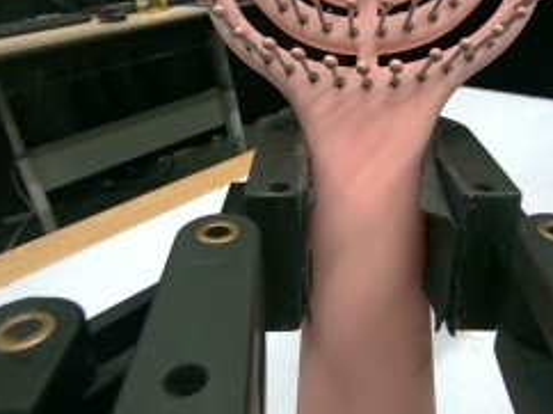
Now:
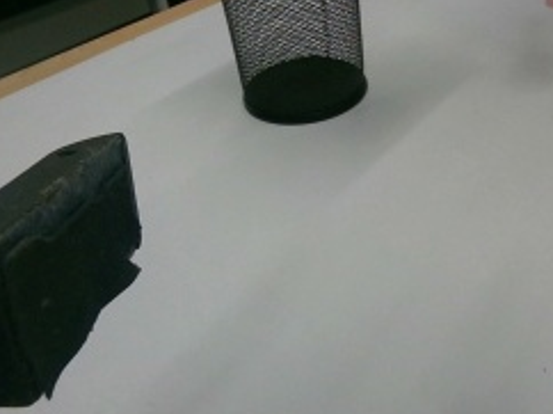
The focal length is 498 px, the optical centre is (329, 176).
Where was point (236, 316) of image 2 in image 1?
out of view
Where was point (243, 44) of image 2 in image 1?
hidden
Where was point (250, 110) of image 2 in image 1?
hidden
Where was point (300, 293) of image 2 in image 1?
out of view
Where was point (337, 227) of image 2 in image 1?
out of view
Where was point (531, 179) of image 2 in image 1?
out of view
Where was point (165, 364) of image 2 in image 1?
out of view
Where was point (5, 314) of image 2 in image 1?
on the gripper
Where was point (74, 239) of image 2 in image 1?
on the gripper
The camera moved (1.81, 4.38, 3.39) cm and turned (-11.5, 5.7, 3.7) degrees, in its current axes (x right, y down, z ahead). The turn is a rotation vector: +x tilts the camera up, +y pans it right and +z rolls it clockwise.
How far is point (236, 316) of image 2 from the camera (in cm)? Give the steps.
Match in image 1: out of view, so can't triangulate
Depth by eye ≈ 19.6 cm
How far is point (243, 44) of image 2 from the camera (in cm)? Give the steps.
Match in image 1: hidden, so can't triangulate
Depth by eye ≈ 29.2 cm
